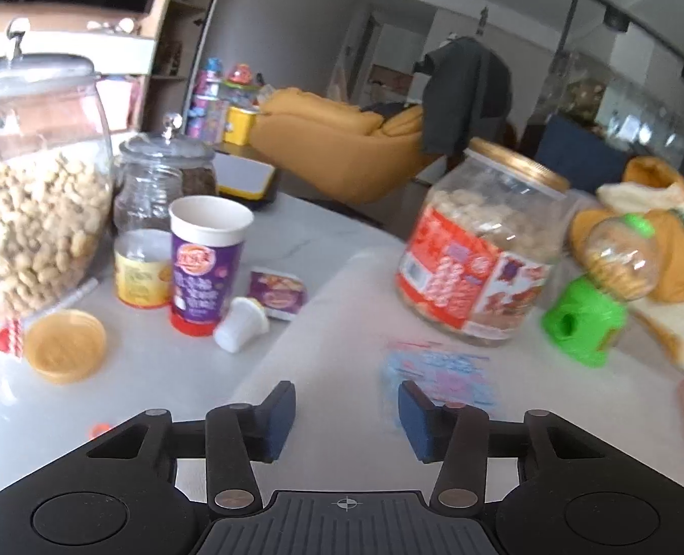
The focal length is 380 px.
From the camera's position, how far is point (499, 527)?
0.162 ft

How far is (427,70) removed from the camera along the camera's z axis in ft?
3.862

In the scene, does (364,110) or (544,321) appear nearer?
(544,321)

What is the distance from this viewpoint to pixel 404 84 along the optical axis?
15.917 ft

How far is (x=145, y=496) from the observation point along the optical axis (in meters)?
0.054

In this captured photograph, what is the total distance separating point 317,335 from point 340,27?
500.1 cm

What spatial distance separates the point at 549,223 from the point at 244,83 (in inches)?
131.16

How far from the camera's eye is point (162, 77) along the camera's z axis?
1867 mm

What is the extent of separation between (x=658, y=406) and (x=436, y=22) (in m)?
5.347

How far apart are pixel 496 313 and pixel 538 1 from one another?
4.898 metres

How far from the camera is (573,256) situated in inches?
42.82

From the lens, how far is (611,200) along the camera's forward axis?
3.383 feet

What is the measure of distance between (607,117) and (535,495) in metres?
1.828

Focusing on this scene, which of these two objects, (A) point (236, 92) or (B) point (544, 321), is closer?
(B) point (544, 321)

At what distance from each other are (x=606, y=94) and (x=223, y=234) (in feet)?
5.687

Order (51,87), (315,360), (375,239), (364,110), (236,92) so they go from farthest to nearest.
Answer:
(236,92) → (364,110) → (375,239) → (51,87) → (315,360)

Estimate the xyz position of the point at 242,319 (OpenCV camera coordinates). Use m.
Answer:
(-0.099, 0.041, 0.367)

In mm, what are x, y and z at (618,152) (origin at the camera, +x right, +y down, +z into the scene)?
(1149, -540, 1210)

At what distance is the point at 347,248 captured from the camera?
66.7 centimetres

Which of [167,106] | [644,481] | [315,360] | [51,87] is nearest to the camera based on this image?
[644,481]

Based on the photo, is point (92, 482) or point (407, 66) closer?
point (92, 482)

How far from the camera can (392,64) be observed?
4.862m

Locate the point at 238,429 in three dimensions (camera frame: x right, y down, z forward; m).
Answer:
(-0.025, 0.036, 0.084)
